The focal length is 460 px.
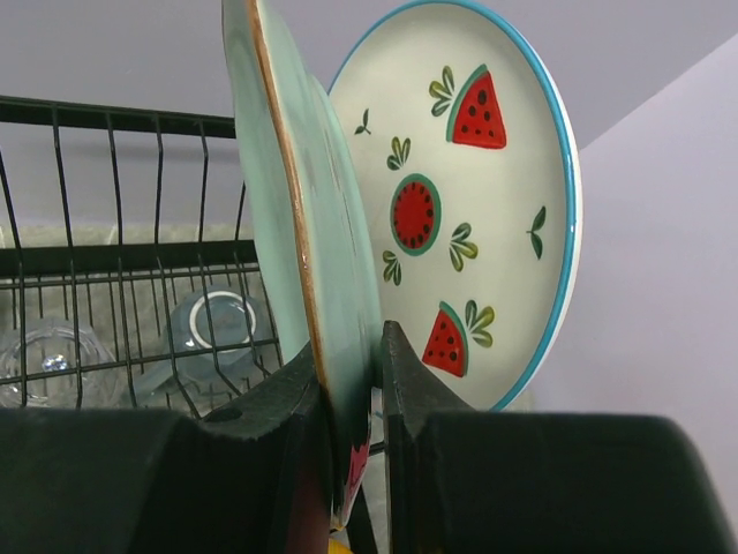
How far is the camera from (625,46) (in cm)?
40.1

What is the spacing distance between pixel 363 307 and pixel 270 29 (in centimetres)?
6.8

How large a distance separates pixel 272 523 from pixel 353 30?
330mm

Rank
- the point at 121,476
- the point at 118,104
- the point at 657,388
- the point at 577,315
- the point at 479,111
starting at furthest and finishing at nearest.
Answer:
the point at 577,315 > the point at 657,388 > the point at 118,104 > the point at 479,111 > the point at 121,476

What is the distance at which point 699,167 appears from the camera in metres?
0.451

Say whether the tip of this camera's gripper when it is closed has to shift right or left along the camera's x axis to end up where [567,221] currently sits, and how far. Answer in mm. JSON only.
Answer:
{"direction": "right", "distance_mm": 68}

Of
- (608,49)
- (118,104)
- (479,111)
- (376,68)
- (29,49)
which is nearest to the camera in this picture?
(479,111)

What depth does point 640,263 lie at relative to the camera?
1.666ft

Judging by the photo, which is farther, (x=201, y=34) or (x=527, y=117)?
(x=201, y=34)

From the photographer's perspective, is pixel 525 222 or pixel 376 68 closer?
pixel 525 222

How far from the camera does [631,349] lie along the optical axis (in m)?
0.523

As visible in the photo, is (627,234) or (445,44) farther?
(627,234)

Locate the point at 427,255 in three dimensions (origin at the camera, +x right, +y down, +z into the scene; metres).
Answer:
(0.025, -0.009, 0.228)

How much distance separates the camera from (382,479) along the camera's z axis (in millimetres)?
474

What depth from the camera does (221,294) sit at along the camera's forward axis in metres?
0.339

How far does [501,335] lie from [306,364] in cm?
10.5

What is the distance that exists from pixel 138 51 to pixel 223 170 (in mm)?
137

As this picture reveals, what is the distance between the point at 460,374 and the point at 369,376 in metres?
0.097

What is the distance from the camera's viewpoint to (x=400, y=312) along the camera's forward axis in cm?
25.0

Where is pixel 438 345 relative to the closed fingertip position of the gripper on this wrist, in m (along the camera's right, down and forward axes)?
(0.035, 0.016, 0.074)

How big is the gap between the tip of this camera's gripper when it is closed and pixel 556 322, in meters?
0.066

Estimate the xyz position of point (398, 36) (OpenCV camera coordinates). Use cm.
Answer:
(1.0, -11.5, 21.9)

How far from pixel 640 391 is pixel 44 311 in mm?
617

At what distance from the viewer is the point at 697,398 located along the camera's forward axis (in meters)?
0.465

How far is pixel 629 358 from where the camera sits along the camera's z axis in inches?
20.65

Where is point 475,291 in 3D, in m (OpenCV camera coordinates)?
(0.043, 0.007, 0.200)

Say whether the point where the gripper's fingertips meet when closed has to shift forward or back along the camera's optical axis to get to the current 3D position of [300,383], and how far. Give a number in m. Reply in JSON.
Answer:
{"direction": "back", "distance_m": 0.058}
